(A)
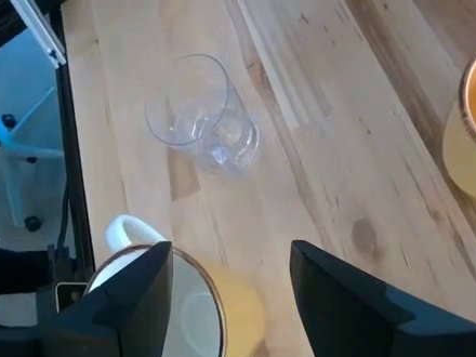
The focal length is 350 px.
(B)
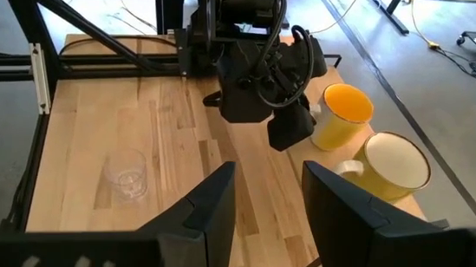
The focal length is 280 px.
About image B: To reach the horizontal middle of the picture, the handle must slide left.
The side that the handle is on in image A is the left.
